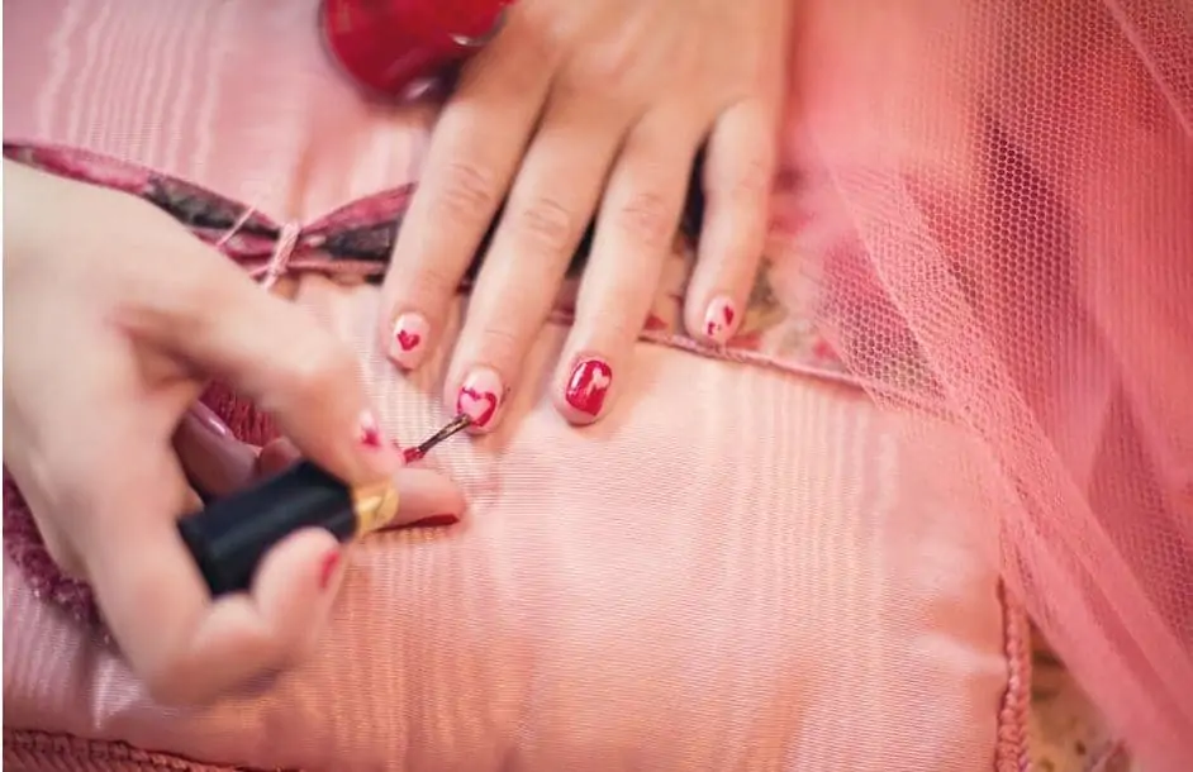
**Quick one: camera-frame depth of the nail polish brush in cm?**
The depth is 43.1cm.

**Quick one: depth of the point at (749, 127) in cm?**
The depth is 56.7cm.

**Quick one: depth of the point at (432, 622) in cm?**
The depth is 48.0cm.

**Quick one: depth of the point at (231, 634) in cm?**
The depth is 41.6cm.

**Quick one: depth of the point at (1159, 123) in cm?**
The depth is 54.1cm.

